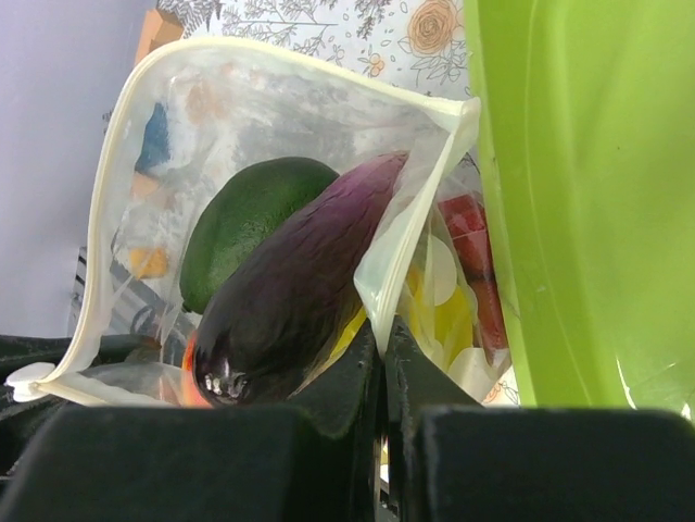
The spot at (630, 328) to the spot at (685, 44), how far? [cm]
approximately 15.7 centimetres

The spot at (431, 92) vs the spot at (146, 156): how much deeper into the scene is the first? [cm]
approximately 14.2 centimetres

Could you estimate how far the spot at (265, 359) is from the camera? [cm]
approximately 14.6 centimetres

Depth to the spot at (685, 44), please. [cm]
approximately 23.4 centimetres

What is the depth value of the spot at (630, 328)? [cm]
approximately 25.4 centimetres

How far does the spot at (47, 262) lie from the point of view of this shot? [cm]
approximately 67.1 centimetres

